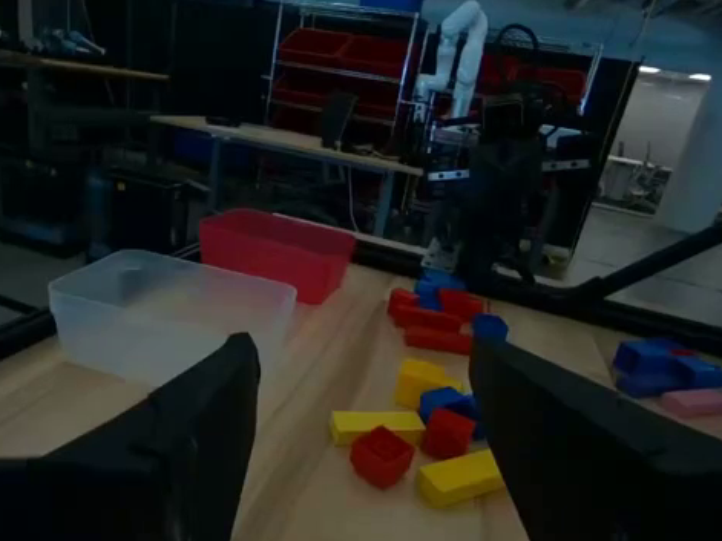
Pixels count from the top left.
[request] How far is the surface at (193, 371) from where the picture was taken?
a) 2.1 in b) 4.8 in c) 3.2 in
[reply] c) 3.2 in
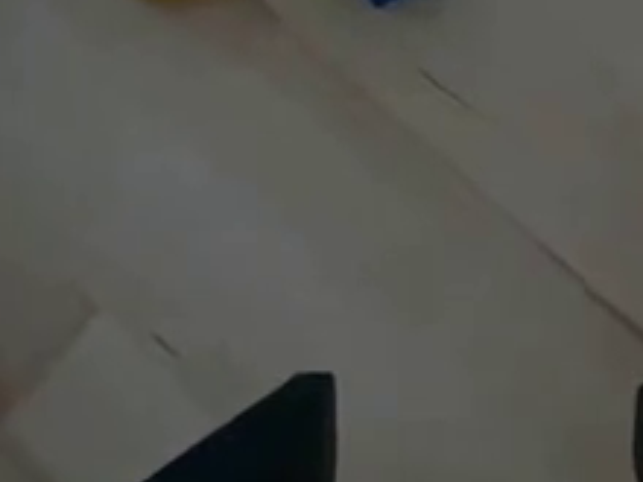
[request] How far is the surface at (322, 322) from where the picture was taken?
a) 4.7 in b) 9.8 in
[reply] b) 9.8 in
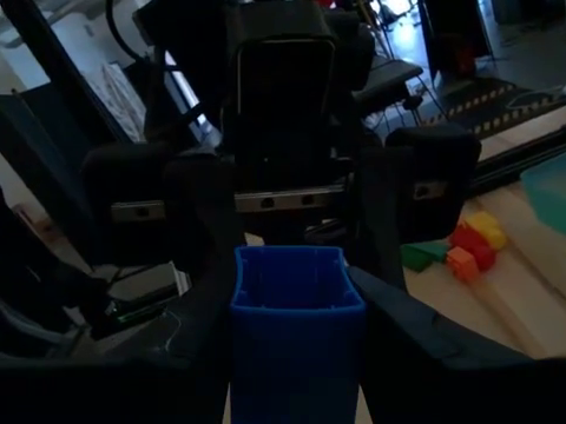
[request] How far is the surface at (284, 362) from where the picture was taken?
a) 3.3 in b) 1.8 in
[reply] a) 3.3 in
